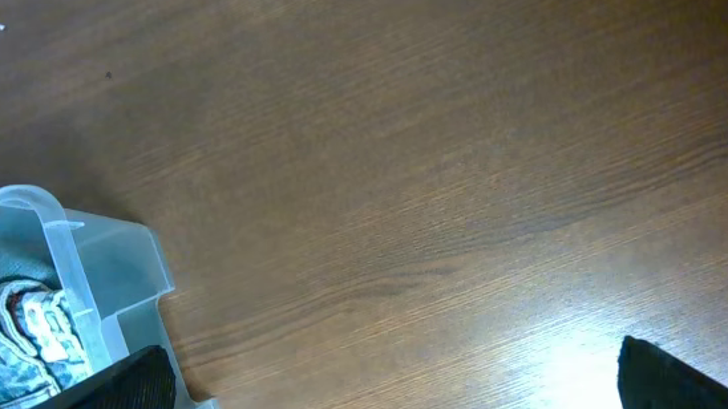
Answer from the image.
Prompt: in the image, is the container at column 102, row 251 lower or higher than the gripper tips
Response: higher

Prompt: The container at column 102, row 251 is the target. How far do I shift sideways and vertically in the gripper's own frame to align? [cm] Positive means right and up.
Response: [-18.8, -7.5]

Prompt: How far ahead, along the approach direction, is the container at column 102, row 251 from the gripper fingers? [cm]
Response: 18.1

